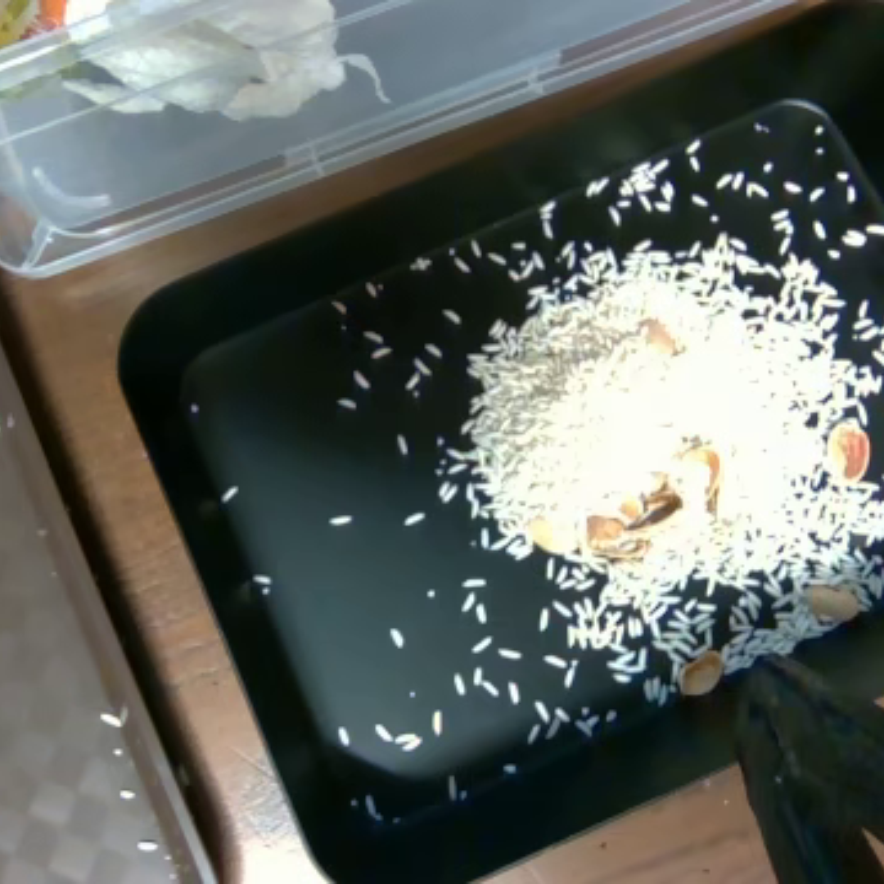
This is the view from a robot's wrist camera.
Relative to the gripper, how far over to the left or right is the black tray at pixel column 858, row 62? 0.171 m right
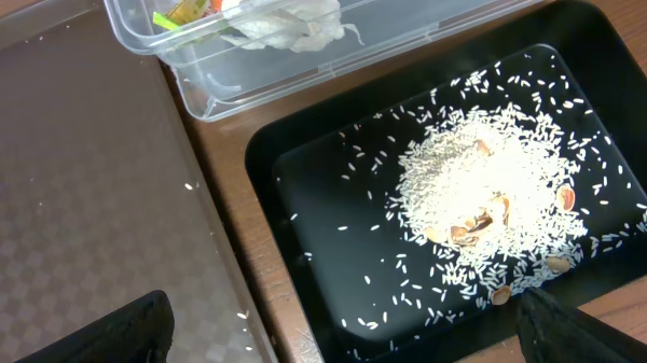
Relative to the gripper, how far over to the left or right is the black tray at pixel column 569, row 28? 0.172 m right
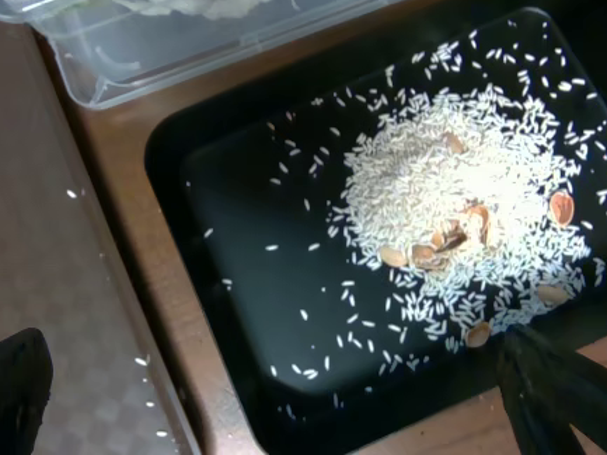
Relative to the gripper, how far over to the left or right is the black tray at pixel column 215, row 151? 0.031 m left
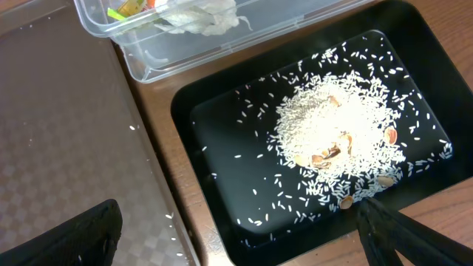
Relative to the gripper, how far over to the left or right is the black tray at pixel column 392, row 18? 0.170 m right
